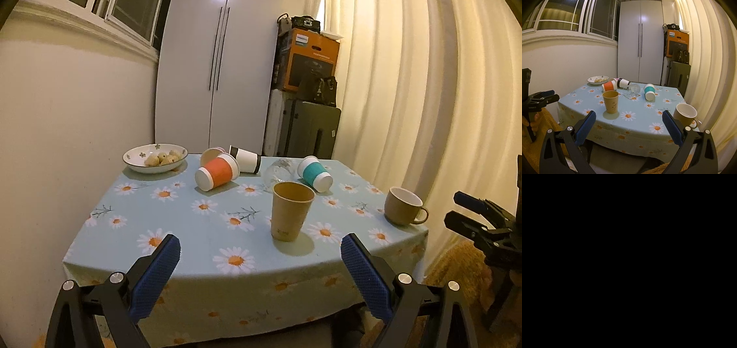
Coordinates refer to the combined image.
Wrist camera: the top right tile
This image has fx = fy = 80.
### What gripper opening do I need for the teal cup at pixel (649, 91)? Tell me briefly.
6.1 centimetres wide.

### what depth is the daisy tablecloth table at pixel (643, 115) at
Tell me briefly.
The depth is 34.5 centimetres.

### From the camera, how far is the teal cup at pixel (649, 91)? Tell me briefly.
Looks like 44.7 centimetres.

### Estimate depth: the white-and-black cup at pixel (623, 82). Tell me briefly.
Close to 58.1 centimetres.

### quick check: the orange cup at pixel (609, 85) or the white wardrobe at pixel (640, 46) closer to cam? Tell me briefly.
It's the orange cup.

